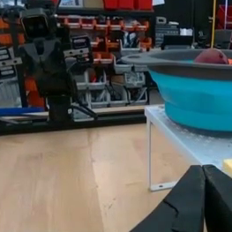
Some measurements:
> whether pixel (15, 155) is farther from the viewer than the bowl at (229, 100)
Yes
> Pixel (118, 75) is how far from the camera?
About 2.39 m
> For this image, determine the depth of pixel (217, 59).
About 0.33 m
